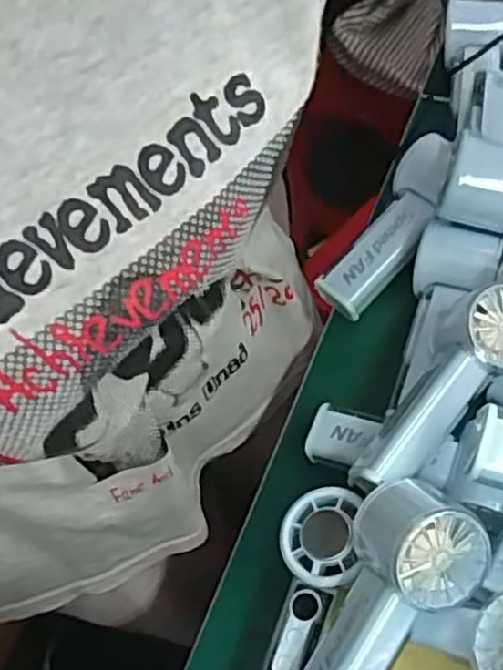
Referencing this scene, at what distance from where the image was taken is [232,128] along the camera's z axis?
9.43 inches

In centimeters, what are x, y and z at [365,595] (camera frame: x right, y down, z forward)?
(6.1, 13.8, 36.6)

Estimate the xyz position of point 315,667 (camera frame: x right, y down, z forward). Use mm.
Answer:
(34, 176, 366)

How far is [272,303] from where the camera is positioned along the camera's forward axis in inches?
20.90

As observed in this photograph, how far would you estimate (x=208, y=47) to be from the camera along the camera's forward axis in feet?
0.76

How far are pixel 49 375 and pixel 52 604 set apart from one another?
345 mm

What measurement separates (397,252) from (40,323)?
353 mm

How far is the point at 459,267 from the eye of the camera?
492 millimetres

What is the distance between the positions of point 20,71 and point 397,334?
34.3 centimetres

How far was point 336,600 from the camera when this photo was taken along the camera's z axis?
1.328ft

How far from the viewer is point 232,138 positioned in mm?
240

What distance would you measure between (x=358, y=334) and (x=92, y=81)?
33.8 centimetres

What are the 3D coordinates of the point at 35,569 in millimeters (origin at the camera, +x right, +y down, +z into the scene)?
(-136, 153, 485)

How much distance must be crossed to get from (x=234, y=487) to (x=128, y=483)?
25.9cm

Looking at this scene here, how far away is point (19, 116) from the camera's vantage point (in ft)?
0.71

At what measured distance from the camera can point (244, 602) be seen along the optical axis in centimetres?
46.4

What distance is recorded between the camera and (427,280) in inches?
19.80
